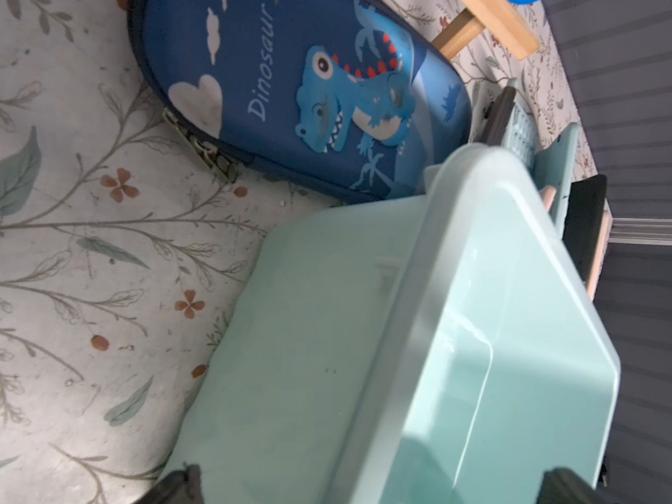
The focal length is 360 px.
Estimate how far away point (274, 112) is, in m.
0.176
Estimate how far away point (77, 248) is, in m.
0.158
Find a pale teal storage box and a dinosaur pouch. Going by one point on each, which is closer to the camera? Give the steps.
Pale teal storage box: pixel (414, 371), depth: about 9.6 cm
Dinosaur pouch: pixel (285, 67), depth: about 17.7 cm
Comparison: 9.6 < 17.7
Closer: pale teal storage box
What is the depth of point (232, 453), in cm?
14.9
